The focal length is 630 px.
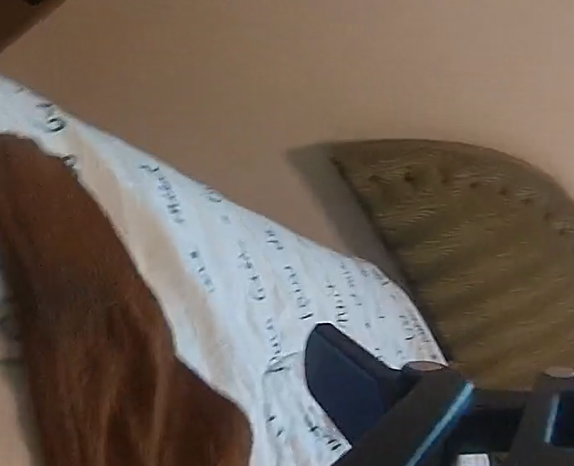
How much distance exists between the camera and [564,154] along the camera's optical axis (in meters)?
0.933

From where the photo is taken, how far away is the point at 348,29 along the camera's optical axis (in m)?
0.848

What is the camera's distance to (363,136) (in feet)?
3.035

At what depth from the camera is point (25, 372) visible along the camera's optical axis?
5.78 inches

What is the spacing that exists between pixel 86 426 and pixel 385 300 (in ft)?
1.485

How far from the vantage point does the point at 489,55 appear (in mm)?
863

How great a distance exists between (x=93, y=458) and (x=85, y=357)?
28mm

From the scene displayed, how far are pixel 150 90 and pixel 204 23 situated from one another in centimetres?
12.9

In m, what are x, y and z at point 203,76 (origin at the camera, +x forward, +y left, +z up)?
(0.872, 0.117, 0.224)

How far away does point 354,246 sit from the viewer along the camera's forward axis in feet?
3.309

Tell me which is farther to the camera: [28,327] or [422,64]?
[422,64]

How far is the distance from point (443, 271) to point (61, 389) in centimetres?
90.2

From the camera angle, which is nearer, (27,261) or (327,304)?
(27,261)

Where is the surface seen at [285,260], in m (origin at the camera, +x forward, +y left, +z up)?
(0.394, 0.001, -0.017)

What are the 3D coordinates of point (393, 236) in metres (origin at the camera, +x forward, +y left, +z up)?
(0.953, -0.164, -0.007)

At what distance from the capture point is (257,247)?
1.176 ft

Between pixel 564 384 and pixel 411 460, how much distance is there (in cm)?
3.6

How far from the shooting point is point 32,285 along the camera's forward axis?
153 millimetres

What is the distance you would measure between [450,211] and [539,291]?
24.7 cm

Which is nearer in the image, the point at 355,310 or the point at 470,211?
the point at 355,310

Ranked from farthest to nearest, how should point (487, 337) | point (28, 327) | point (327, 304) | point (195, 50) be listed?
point (487, 337), point (195, 50), point (327, 304), point (28, 327)

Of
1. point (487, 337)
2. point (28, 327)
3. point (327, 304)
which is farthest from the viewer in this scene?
point (487, 337)

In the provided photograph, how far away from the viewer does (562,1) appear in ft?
2.705
